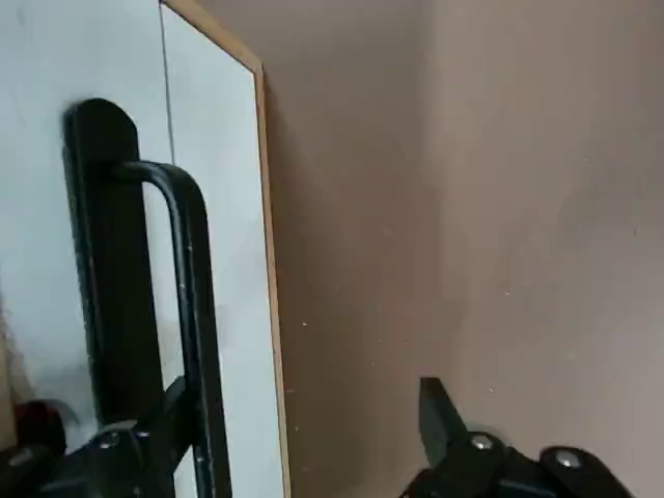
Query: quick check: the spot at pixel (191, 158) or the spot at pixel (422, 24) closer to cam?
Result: Looks like the spot at pixel (191, 158).
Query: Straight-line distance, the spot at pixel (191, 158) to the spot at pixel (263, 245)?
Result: I get 95 millimetres.
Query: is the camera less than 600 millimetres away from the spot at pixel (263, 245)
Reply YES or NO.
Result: YES
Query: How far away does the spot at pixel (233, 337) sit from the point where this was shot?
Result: Maybe 225 millimetres.
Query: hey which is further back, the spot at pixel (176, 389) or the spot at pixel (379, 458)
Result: It would be the spot at pixel (379, 458).
